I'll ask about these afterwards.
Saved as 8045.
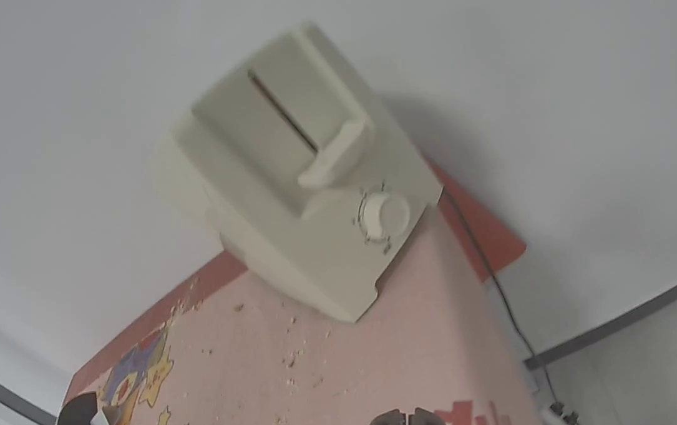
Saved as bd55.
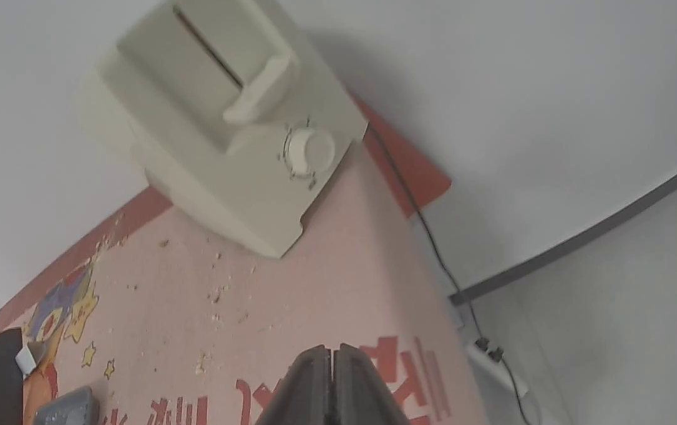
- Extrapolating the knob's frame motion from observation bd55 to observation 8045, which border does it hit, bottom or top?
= bottom
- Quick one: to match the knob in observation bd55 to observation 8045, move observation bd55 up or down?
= down
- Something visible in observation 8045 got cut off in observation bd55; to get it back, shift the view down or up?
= up
